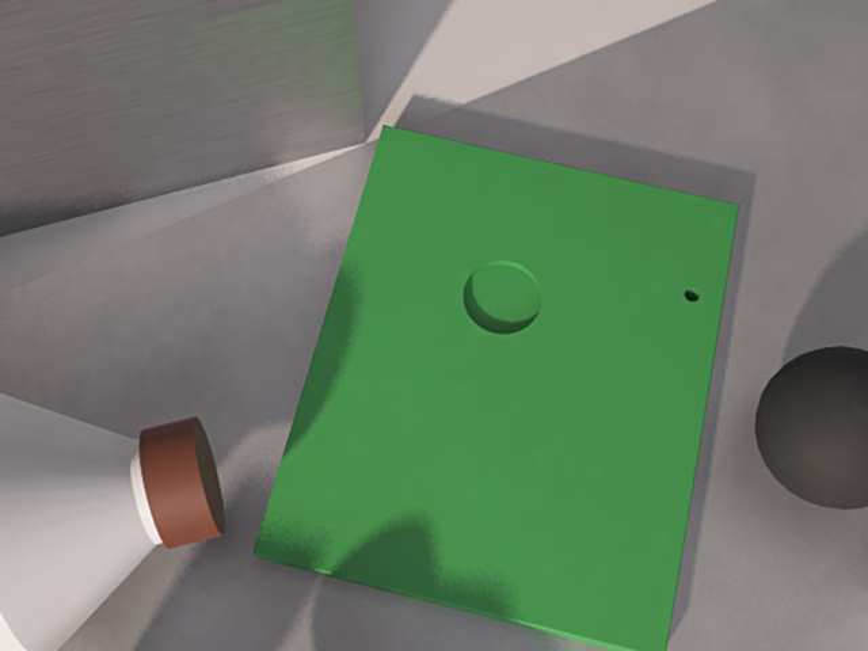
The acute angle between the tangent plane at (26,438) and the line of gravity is 45 degrees.
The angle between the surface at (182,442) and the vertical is 67 degrees.
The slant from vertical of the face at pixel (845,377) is 65 degrees.
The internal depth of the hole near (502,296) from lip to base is 3 mm.
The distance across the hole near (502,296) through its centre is 23 mm.
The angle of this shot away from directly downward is 20 degrees.
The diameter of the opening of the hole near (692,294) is 4 mm.
